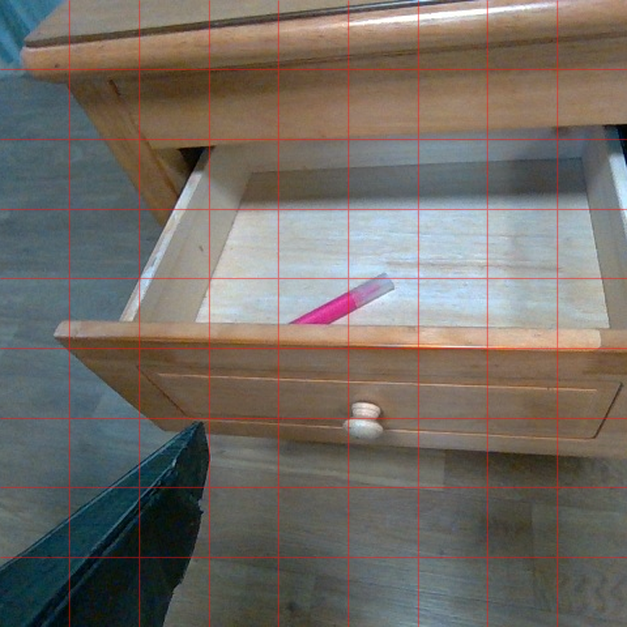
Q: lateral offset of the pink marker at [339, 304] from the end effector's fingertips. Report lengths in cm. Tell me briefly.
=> 3.2 centimeters left.
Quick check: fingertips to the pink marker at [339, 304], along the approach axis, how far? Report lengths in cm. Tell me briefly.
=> Approximately 30.0 centimeters.
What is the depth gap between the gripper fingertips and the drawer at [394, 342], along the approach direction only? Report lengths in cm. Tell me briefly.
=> Around 16.2 centimeters forward.
